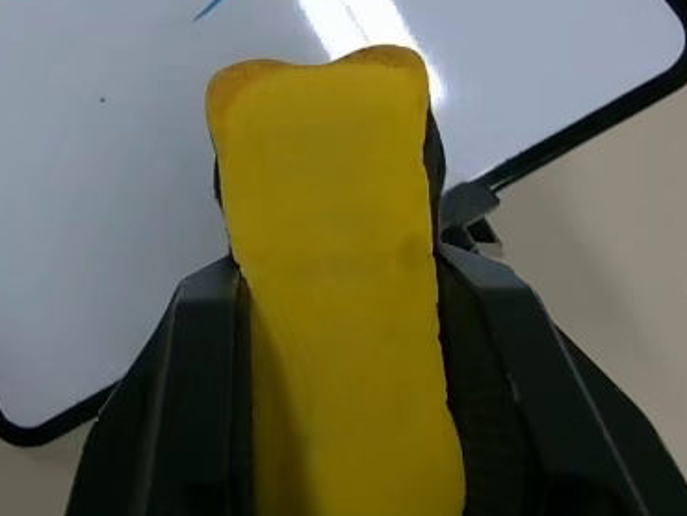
### Could you estimate how far the yellow eraser @ (340, 305) is from the camera? Use centimeters. Number only.
8.4

### How far does the camera sit from the surface at (427, 193)? Use centimeters. Number only.
9.0

### camera to the surface at (405, 509) distance pls
Use centimeters. Number only.
8.0

### please estimate depth for the surface at (413, 503)
Use centimeters. Number only.
8.0

### Tell me the distance from the viewpoint to the surface at (582, 385). Use centimeters. Number only.
7.1

### Using depth, how far is the surface at (251, 355) from the yellow eraser @ (340, 305)? Use centimeters. Number only.
1.2

